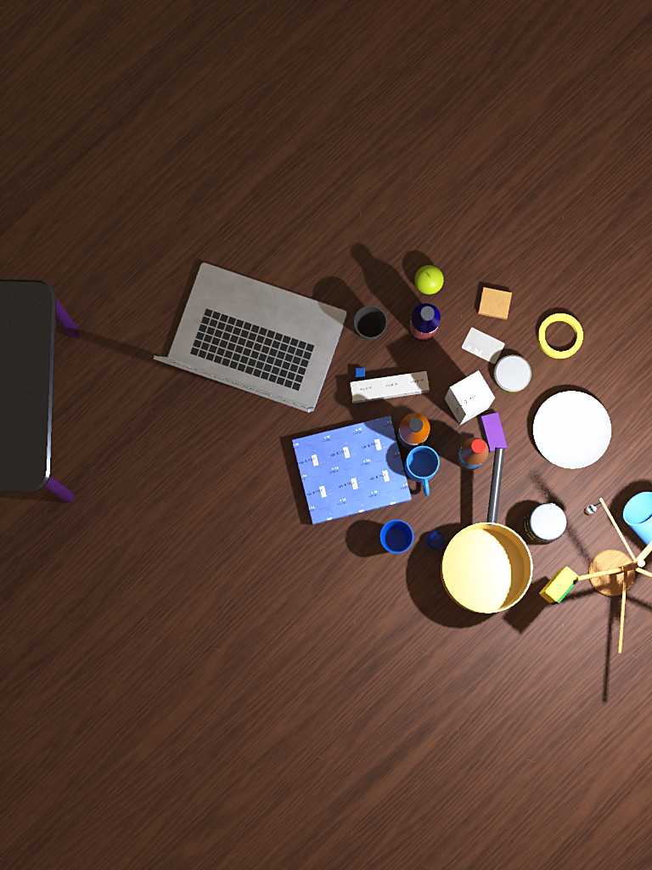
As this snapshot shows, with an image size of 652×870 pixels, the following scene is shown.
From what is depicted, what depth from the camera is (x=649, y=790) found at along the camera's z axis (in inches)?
170.77

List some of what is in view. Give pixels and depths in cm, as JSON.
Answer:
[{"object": "box", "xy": [351, 470], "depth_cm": 439.2}, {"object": "ball", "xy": [435, 539], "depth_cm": 435.9}]

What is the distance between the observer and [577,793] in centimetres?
433.6

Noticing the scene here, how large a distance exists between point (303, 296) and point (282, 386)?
21.5 cm

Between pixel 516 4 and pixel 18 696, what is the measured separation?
1974 millimetres

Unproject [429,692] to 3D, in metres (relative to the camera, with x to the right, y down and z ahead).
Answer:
(0.234, 0.580, 4.361)

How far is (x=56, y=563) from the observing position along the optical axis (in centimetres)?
439.2

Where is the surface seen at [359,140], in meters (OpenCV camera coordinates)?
(0.078, -0.686, 4.512)

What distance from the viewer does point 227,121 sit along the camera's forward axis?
14.817ft

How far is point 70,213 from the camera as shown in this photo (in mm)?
4488

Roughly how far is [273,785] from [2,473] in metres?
0.969

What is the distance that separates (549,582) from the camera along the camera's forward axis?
13.957ft

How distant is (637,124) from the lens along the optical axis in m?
4.520

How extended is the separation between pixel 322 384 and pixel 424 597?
539 mm

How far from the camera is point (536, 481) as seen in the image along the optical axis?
14.499 feet
